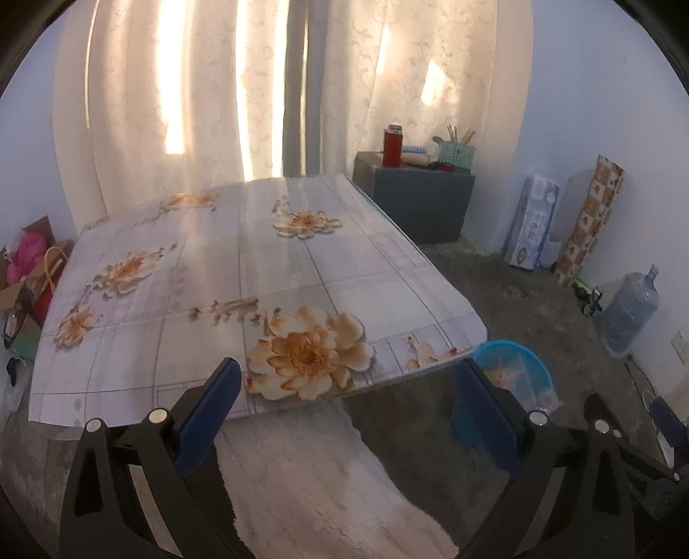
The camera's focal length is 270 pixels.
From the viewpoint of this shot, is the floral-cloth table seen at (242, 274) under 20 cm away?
no
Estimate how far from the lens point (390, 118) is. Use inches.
approx. 44.4 in
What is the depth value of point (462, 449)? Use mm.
approx. 570 mm
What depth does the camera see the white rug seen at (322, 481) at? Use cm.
approx. 16.7 cm
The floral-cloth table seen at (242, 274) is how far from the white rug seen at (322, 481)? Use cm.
approx. 25.5 cm
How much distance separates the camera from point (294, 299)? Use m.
approx. 0.291 m
